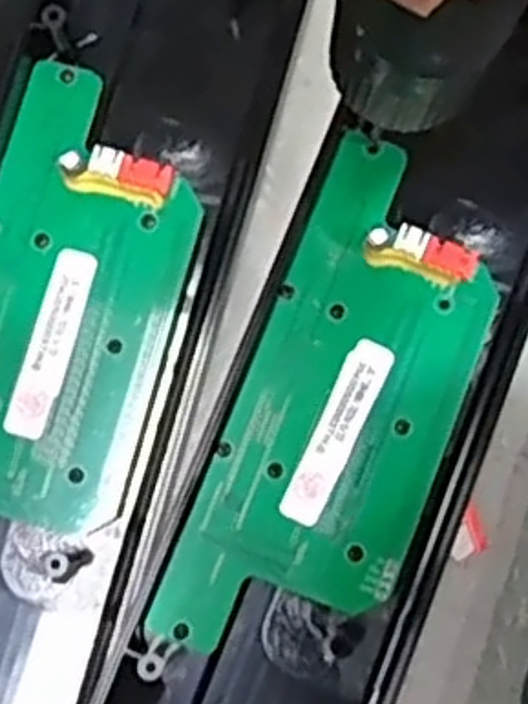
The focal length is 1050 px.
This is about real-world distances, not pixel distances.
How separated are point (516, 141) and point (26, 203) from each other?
0.133 meters

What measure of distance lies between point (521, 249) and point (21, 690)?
173 mm

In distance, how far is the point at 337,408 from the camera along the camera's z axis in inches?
10.52

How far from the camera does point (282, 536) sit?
10.28 inches

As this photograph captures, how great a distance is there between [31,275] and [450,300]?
0.109m

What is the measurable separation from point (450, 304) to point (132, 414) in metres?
0.087

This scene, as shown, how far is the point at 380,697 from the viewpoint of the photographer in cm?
26.3

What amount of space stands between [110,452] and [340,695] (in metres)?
0.084

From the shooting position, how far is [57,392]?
0.879ft

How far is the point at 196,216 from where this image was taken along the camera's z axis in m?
0.276

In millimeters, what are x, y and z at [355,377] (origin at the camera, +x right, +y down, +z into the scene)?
(23, 6, 268)

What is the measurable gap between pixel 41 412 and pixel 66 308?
27 millimetres

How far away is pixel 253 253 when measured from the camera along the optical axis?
0.931 ft

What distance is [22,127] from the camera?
10.98 inches

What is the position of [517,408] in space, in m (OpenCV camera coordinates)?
(0.069, 0.015, 0.282)

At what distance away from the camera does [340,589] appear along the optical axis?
25.9cm

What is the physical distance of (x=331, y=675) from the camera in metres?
0.264

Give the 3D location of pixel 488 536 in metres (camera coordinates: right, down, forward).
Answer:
(0.059, 0.048, 0.275)
